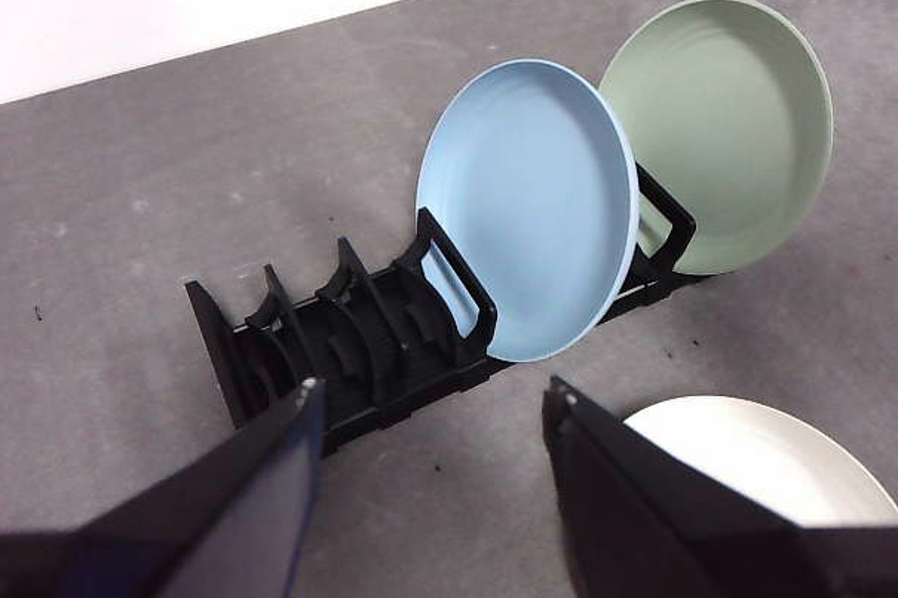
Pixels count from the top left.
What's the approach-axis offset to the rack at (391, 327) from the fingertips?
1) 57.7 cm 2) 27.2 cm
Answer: 2
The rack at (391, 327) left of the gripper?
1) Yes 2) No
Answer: 1
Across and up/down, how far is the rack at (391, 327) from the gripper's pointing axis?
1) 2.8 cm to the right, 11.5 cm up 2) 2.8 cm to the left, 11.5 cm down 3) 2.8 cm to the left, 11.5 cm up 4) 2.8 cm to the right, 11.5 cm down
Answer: 2
